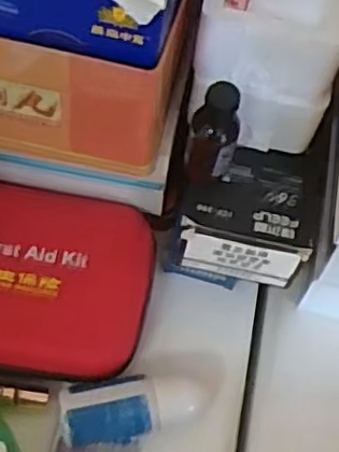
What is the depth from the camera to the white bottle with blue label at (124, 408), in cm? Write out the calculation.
Edges: (58, 402), (206, 402)
Physical span across the line of sight ≈ 9.6 cm
Apparent span = 206 - 58 = 148 px
Focal length ≈ 680 px
Depth = focal length * physical span / apparent span = 680 * 9.6 / 148 = 44.1 cm
